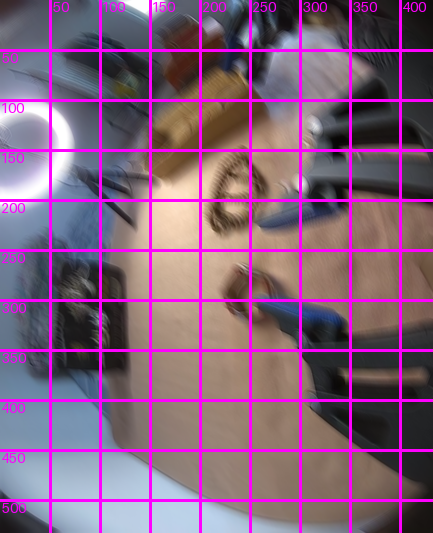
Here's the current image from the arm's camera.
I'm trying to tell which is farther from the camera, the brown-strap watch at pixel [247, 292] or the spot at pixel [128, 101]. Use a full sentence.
Of the two, the brown-strap watch at pixel [247, 292] and the spot at pixel [128, 101], the farther is the spot at pixel [128, 101].
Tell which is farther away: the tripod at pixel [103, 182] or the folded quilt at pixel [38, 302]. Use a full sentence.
Of the tripod at pixel [103, 182] and the folded quilt at pixel [38, 302], the one sitting further away is the folded quilt.
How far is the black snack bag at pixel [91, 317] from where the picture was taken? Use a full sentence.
The black snack bag at pixel [91, 317] lies at roughly 36.2 centimetres from the camera.
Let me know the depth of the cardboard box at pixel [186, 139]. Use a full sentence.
By my estimate, the cardboard box at pixel [186, 139] is 29.3 centimetres from the camera.
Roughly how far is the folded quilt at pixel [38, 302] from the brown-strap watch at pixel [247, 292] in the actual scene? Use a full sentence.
The distance from the folded quilt at pixel [38, 302] to the brown-strap watch at pixel [247, 292] is 106.2 centimetres.
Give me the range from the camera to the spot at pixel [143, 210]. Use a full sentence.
The distance between the lens and the spot at pixel [143, 210] is 45.0 centimetres.
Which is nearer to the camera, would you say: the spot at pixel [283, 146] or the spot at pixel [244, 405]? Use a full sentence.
Measured from the camera, the closer of the spot at pixel [283, 146] and the spot at pixel [244, 405] is the spot at pixel [244, 405].
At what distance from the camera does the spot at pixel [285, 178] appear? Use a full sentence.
The range from the camera to the spot at pixel [285, 178] is 22.8 centimetres.
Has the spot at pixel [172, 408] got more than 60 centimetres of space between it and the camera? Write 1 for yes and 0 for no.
0
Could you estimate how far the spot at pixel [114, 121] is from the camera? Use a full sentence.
Looking through the camera, the spot at pixel [114, 121] is about 163.3 centimetres away.
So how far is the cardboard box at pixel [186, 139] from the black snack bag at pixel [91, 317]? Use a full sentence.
From the cardboard box at pixel [186, 139] to the black snack bag at pixel [91, 317] it is 38.3 centimetres.
